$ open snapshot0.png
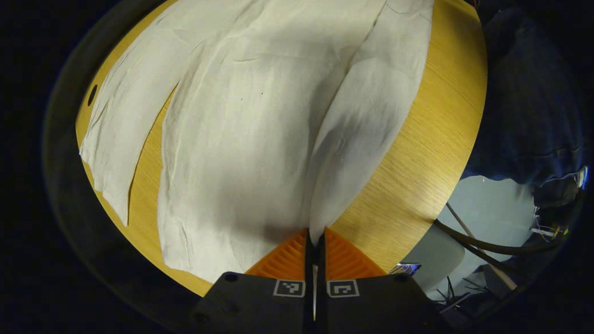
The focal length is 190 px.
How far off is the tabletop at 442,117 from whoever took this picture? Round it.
I'd say 4 in.

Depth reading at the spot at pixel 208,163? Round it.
Roughly 5 in.

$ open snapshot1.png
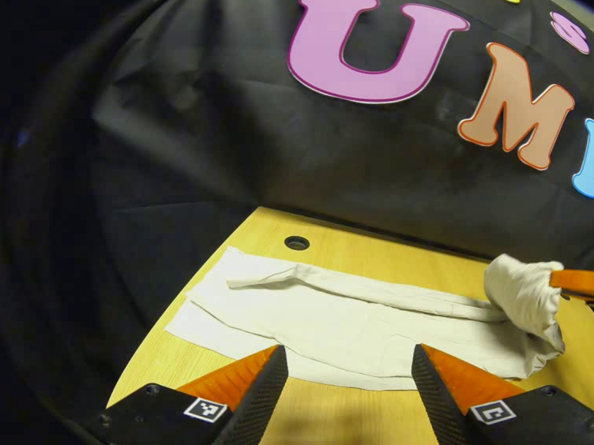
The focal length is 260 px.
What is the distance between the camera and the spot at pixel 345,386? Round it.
10 in, roughly.

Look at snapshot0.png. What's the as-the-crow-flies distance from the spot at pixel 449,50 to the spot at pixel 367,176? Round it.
Close to 7 in.

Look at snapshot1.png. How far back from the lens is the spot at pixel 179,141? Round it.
I'd say 20 in.

